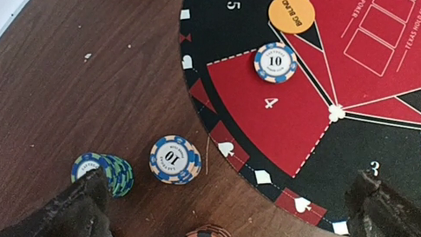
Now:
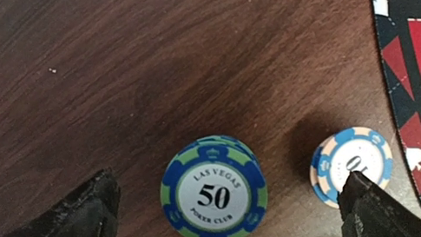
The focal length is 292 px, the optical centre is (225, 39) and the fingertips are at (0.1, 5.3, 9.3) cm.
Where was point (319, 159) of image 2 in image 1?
[150, 157]
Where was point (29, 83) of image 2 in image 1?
[21, 156]
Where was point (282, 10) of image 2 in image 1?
[132, 84]
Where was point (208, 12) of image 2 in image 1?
[97, 96]
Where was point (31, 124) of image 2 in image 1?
[26, 177]
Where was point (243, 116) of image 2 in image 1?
[121, 145]
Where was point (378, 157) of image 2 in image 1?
[183, 150]
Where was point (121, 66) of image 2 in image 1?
[63, 134]
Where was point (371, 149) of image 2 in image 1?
[178, 146]
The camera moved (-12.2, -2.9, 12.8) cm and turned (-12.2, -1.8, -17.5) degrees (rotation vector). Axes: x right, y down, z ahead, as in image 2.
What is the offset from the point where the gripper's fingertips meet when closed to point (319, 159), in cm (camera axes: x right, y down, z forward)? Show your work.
Same point in image 1: (150, 157)
Lens distortion: too large to triangulate
Estimated depth ≈ 12.4 cm
Right of the camera ≈ 4.3 cm
Down from the camera ≈ 5.6 cm
Offset = (right, down, depth) - fingertips = (4.3, 5.6, 12.4) - (0.1, 5.3, 9.3) = (4.2, 0.3, 3.1) cm
Would the fingertips close on that exact spot? no
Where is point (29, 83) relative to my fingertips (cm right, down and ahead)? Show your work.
Same point in image 1: (21, 156)
Lens distortion: too large to triangulate
Estimated depth ≈ 16.1 cm
Right of the camera ≈ -12.9 cm
Down from the camera ≈ 2.9 cm
Offset = (right, down, depth) - fingertips = (-12.9, 2.9, 16.1) - (0.1, 5.3, 9.3) = (-13.0, -2.4, 6.8) cm
Would the fingertips close on that exact spot? no
